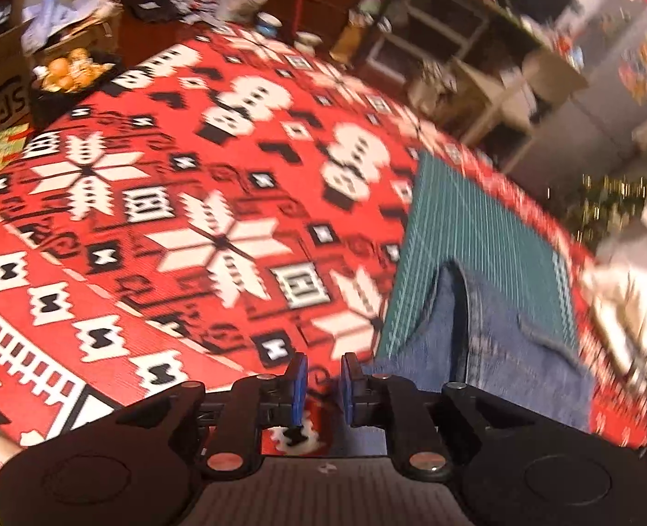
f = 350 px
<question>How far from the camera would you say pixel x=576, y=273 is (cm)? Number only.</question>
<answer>45.5</answer>
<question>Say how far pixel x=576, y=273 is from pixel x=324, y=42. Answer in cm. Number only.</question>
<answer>168.8</answer>
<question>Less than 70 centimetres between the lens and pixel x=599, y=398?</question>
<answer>yes</answer>
